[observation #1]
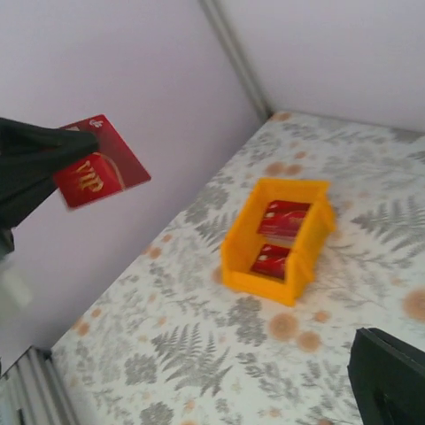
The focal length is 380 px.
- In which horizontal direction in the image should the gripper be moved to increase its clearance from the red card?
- right
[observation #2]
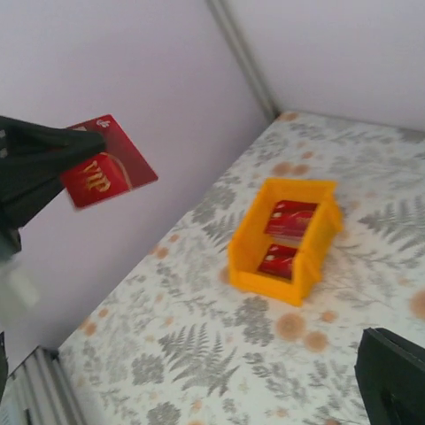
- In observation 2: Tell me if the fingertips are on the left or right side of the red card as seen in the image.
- right
